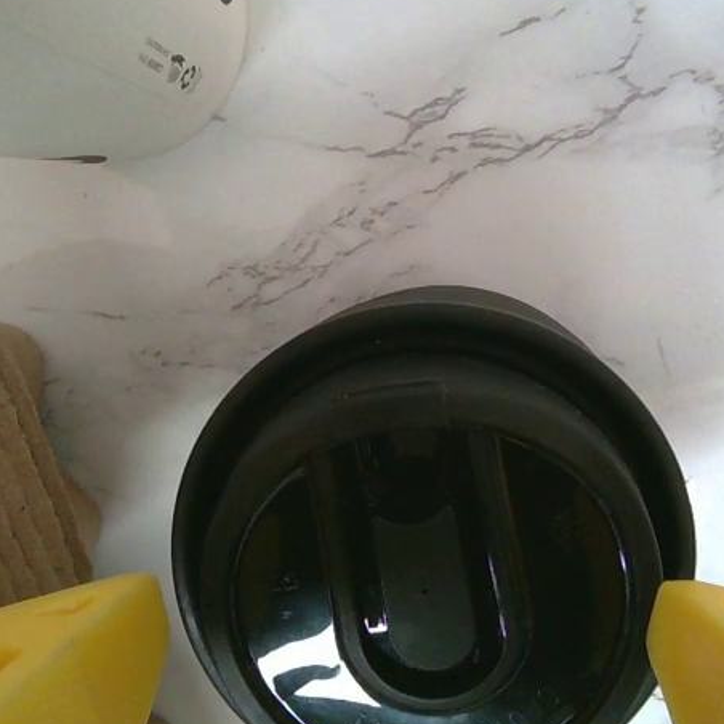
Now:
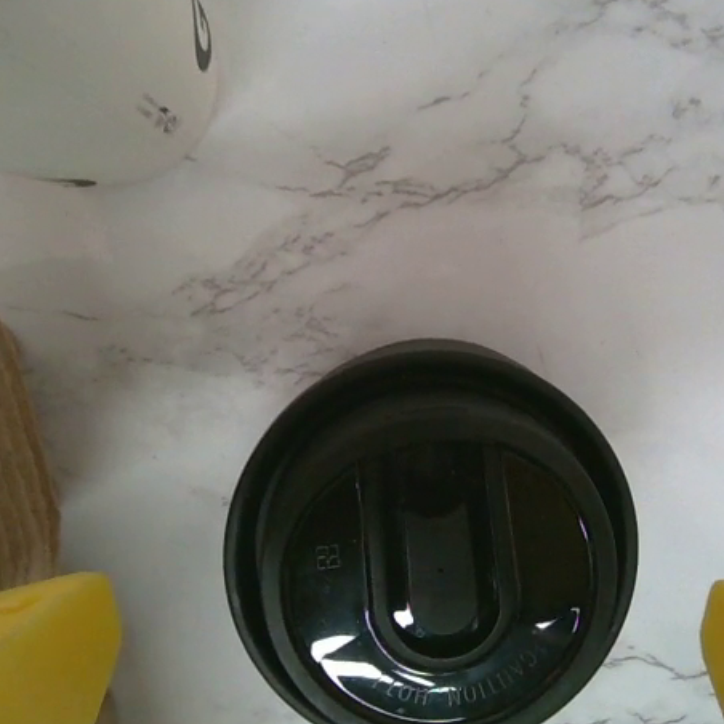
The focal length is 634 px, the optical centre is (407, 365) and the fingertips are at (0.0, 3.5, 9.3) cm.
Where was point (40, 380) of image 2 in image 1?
[68, 390]
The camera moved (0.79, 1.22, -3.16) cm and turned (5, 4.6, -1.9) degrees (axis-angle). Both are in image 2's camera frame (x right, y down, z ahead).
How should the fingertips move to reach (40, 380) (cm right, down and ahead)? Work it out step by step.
Same point in image 1: (68, 390)
Lens distortion: small
With the camera's turn undone = (68, 390) rotated by (-5, -4.6, 1.9) degrees = (-5, 436)
Disparity in y = 436 - 380 = 56 px
Pixels from centre = 436 - 365 = 71 px
Depth = (focal length * move down - pixels from centre * move ahead) / disparity = (634 * 1.22 - 71 * (-3.16)) / 56 = (773.48 - (-224.36)) / 56 = 997.84 / 56 = 17.8 cm
Right of the camera = (x - centre x) * depth / focal length = (40 - 407) * 17.8 / 634 = -10.3 cm
Down from the camera = (y - centre y) * depth / focal length = (380 - 365) * 17.8 / 634 = 0.4 cm
Offset = (right, down, depth) - fingertips = (-10.3, 0.4, 17.8) - (0.0, 3.5, 9.3) = (-10.3, -3.1, 8.5) cm
If I closed now, would that point be between the fingertips? no
